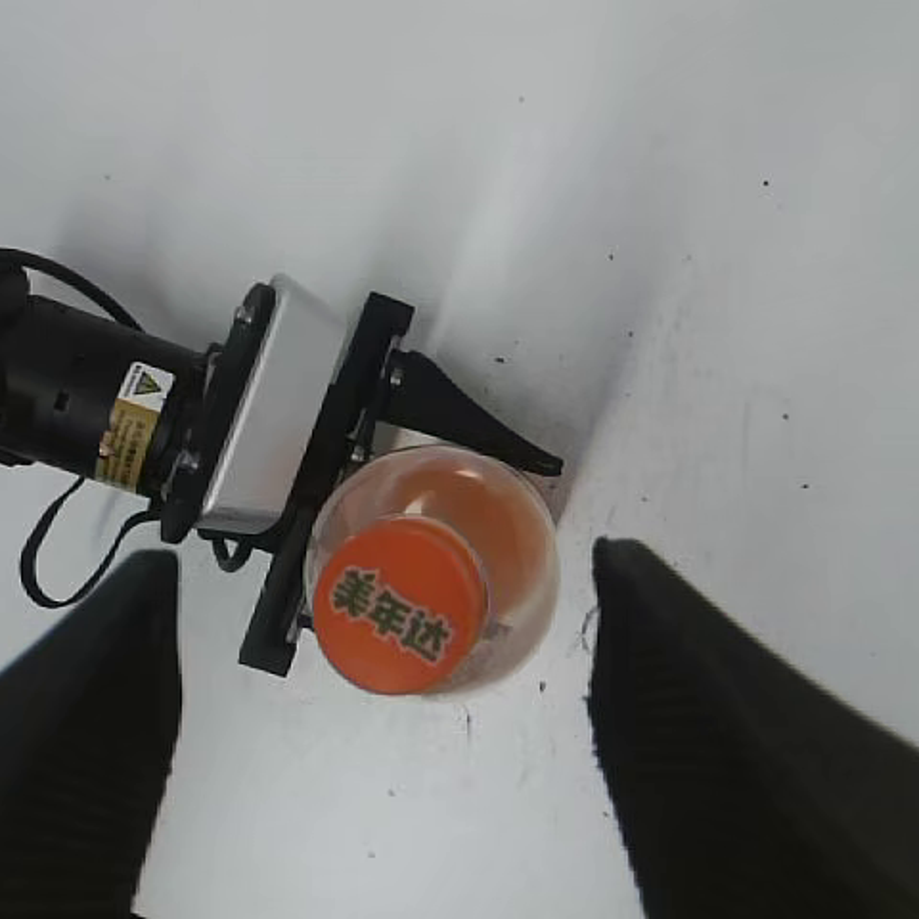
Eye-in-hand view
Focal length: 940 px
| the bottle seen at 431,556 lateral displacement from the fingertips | right by 0.9 cm |
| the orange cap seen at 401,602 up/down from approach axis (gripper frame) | down by 2.6 cm |
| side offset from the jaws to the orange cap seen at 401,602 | right by 0.4 cm |
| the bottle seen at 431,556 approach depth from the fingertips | 4.5 cm |
